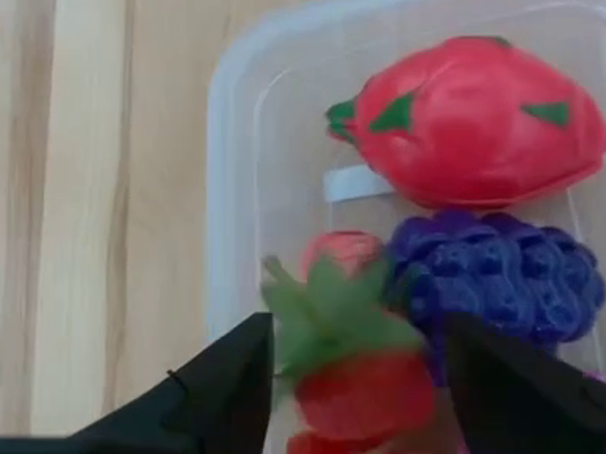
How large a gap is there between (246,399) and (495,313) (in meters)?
0.069

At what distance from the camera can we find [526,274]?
4.90 inches

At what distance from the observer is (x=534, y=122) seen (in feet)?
0.422

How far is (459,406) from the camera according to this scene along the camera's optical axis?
0.306 feet

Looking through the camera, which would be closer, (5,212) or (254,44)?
(254,44)

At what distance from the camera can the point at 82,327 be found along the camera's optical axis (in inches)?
8.34

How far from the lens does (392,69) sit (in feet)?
0.471

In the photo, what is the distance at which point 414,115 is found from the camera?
0.134m

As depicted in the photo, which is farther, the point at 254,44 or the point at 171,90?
the point at 171,90

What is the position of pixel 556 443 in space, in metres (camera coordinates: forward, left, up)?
(0.064, -0.033, -0.028)

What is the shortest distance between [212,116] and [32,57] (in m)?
0.162

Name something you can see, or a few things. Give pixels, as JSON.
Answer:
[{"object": "green leafy cap", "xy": [335, 313]}]

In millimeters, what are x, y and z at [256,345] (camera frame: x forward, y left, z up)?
(85, 8, -20)

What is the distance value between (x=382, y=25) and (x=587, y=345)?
112 mm

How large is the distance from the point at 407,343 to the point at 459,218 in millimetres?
37

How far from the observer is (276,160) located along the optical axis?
0.647ft

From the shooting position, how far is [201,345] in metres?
0.192

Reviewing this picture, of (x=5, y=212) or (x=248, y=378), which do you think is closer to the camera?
(x=248, y=378)
